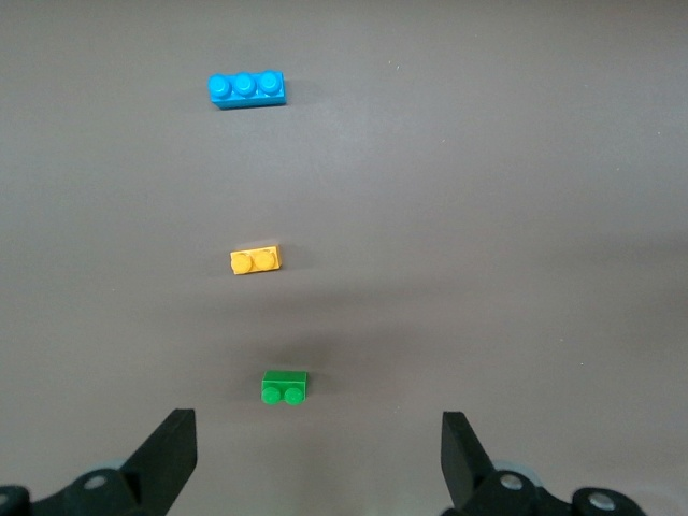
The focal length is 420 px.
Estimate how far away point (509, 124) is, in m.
0.597
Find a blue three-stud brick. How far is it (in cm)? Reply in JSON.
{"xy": [248, 88], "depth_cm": 52.1}
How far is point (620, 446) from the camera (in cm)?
68.8
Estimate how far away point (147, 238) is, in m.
0.593
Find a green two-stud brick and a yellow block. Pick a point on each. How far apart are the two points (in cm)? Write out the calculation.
Green two-stud brick: at (285, 388), depth: about 59.9 cm
Yellow block: at (256, 261), depth: about 56.1 cm
Difference in the image plane: about 18.6 cm
Depth difference = 59.9 - 56.1 = 3.8 cm
Straight-line distance = sqrt(difference in the image plane^2 + depth difference^2) = sqrt(18.6^2 + 3.8^2) = 19.0 cm
